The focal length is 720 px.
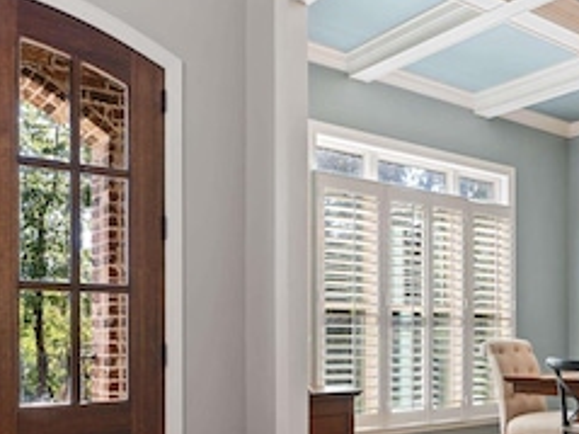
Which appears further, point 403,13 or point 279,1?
point 403,13

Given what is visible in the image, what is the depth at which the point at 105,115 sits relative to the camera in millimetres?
3443

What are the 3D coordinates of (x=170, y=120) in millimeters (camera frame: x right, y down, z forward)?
(-546, -433, 3585)

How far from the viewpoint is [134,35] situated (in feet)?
11.6

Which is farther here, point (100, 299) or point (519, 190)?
point (519, 190)

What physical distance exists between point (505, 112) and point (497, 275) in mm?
1347

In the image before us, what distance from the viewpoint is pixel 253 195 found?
147 inches

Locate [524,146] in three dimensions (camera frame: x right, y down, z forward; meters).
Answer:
(2.11, -0.60, 6.49)

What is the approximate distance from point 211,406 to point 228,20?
1943 millimetres

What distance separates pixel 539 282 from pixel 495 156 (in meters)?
1.21

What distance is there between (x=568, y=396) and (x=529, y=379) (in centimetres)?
26

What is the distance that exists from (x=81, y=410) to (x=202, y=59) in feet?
5.85

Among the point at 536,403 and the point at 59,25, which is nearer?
the point at 59,25

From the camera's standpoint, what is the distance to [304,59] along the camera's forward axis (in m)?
3.74

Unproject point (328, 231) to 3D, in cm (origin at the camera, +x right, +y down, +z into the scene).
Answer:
(28, 12, 507)

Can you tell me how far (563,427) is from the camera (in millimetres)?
3803

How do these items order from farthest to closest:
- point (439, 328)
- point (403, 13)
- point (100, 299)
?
point (439, 328), point (403, 13), point (100, 299)

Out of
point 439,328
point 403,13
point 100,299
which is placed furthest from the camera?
point 439,328

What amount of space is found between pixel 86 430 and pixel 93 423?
43 mm

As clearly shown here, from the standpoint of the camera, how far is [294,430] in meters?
3.38

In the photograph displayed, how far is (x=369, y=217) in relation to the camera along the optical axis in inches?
208

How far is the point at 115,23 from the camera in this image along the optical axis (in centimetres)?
348

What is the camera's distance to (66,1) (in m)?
3.37
